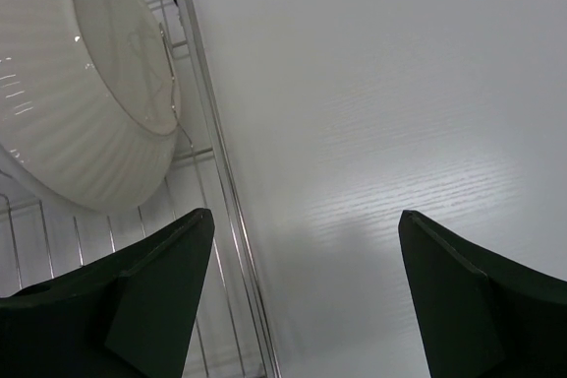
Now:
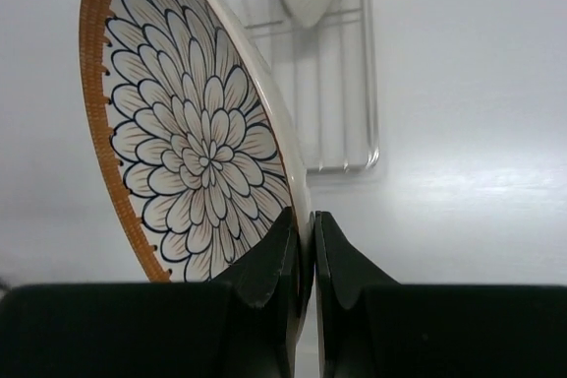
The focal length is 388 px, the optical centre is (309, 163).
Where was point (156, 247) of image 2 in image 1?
out of view
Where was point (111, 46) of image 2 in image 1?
out of view
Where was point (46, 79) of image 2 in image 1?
out of view
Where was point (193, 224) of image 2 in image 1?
out of view
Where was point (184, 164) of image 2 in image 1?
out of view
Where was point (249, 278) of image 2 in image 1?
on the gripper
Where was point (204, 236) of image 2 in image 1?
out of view
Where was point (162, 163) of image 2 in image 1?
out of view
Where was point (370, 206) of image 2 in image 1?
out of view
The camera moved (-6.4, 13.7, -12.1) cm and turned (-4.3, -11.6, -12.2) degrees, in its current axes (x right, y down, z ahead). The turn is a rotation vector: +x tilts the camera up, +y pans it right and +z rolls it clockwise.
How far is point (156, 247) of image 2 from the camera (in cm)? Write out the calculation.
Match in image 1: out of view, so can't triangulate
Estimated depth ~ 25.0 cm
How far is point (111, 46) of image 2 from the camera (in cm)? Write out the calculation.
Match in image 1: out of view, so can't triangulate
Estimated depth ~ 21.2 cm
